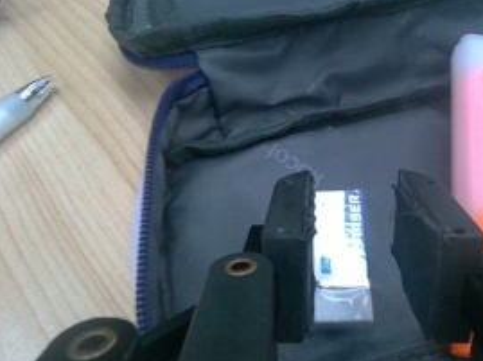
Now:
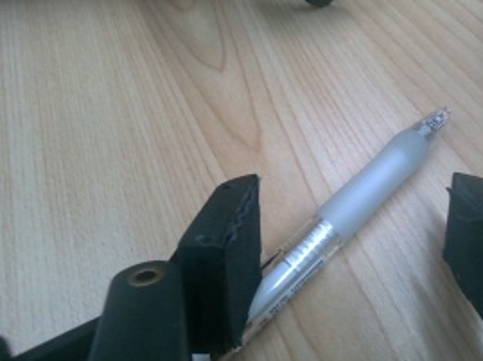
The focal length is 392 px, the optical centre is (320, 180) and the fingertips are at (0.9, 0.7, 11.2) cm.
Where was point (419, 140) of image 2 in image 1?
[20, 102]
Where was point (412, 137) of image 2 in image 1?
[17, 100]
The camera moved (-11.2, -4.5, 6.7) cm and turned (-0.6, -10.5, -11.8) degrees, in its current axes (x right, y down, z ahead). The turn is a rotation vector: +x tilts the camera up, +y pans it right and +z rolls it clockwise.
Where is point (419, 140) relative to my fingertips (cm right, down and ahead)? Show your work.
In image 1: (20, 102)
Lens distortion: small
Corrected for the turn = (20, 102) rotated by (0.6, 10.5, 11.8) degrees = (139, 60)
Parallax in x = 139 - 419 = -280 px
Pixels from centre = 139 - 320 = -181 px
Depth = (focal length * move right - pixels from centre * move ahead) / parallax = (392 * (-11.2) - (-181) * 6.7) / (-280) = (-4390.4 - (-1212.7)) / (-280) = -3177.7 / (-280) = 11.3 cm
Right of the camera = (x - centre x) * depth / focal length = (419 - 320) * 11.3 / 392 = 2.9 cm
Down from the camera = (y - centre y) * depth / focal length = (140 - 180) * 11.3 / 392 = -1.2 cm
Offset = (right, down, depth) - fingertips = (2.9, -1.2, 11.3) - (0.9, 0.7, 11.2) = (2.0, -1.9, 0.1) cm
Between the fingers? maybe
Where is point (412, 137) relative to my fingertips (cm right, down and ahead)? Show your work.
In image 1: (17, 100)
Lens distortion: small
Corrected for the turn = (17, 100) rotated by (0.6, 10.5, 11.8) degrees = (137, 57)
Parallax in x = 137 - 412 = -275 px
Pixels from centre = 137 - 320 = -183 px
Depth = (focal length * move right - pixels from centre * move ahead) / parallax = (392 * (-11.2) - (-183) * 6.7) / (-275) = (-4390.4 - (-1226.1)) / (-275) = -3164.3 / (-275) = 11.5 cm
Right of the camera = (x - centre x) * depth / focal length = (412 - 320) * 11.5 / 392 = 2.7 cm
Down from the camera = (y - centre y) * depth / focal length = (137 - 180) * 11.5 / 392 = -1.3 cm
Offset = (right, down, depth) - fingertips = (2.7, -1.3, 11.5) - (0.9, 0.7, 11.2) = (1.8, -2.0, 0.3) cm
Between the fingers? maybe
